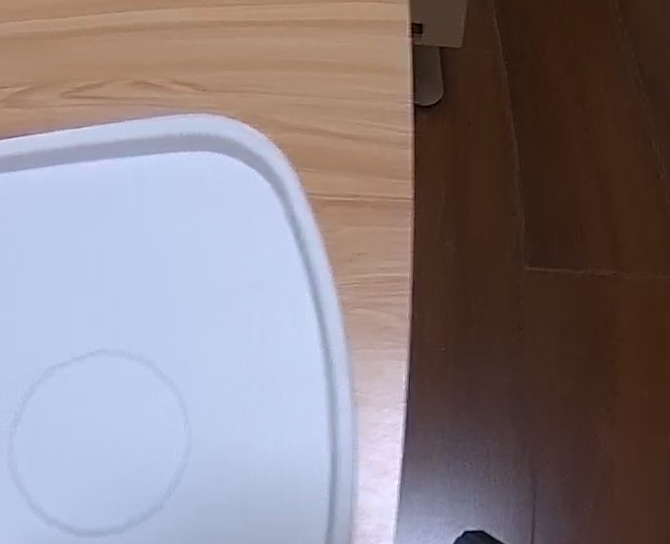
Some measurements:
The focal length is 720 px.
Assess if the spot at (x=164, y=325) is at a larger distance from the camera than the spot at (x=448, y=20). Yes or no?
No
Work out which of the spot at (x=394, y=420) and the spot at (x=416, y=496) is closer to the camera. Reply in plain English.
The spot at (x=394, y=420) is closer to the camera.
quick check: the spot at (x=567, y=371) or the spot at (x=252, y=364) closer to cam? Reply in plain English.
The spot at (x=252, y=364) is in front.
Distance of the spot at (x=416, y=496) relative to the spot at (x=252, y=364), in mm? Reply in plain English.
Approximately 328 mm.
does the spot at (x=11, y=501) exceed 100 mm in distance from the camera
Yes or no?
Yes
